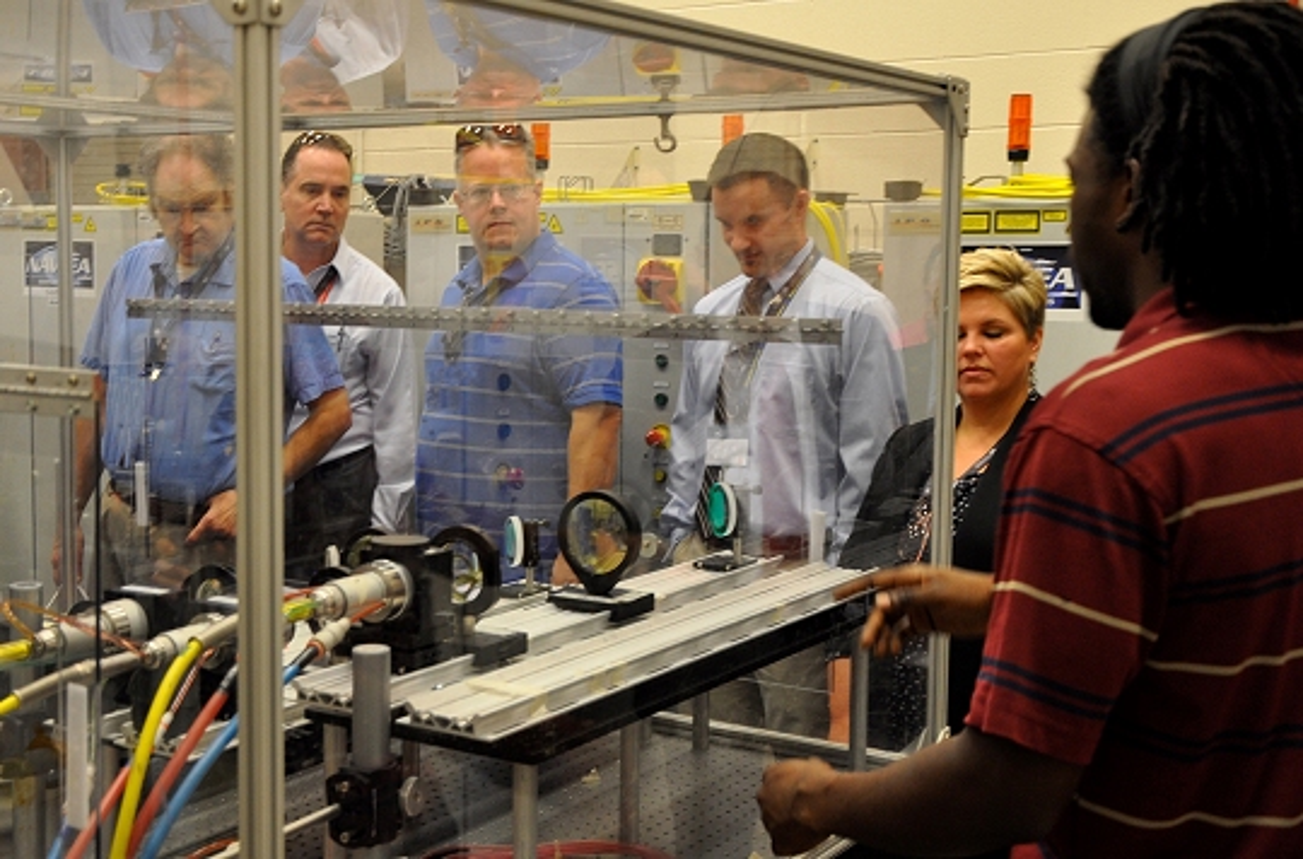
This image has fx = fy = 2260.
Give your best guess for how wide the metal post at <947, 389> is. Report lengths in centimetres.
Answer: around 3 centimetres
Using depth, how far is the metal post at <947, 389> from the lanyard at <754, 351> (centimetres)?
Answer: around 35 centimetres
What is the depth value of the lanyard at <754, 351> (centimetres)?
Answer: around 399 centimetres
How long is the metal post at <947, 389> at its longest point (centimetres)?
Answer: around 113 centimetres
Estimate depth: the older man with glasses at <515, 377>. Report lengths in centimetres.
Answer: around 418 centimetres
